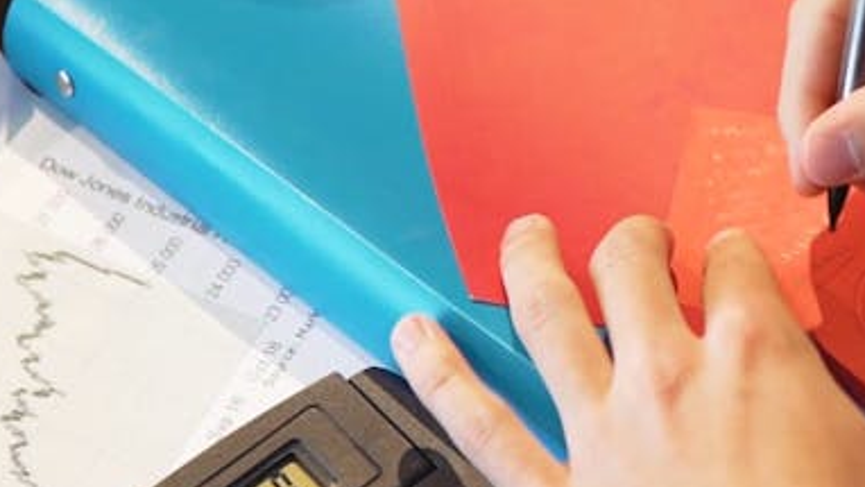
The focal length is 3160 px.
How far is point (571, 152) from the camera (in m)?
0.956
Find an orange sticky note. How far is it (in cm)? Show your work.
Position in the image: (743, 200)
Edge pixels: (698, 109), (802, 325)
Span in pixels = sqrt((802 - 698)^2 + (325 - 109)^2) = 240 px
Actual span: about 7.1 cm
Distance from the camera = focal length * actual span / span in pixels = 3160 * 7.1 / 240 = 93.5 cm
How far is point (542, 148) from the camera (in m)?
0.957
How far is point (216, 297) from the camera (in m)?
0.935
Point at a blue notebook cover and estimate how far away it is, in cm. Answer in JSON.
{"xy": [275, 103], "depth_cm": 96.3}
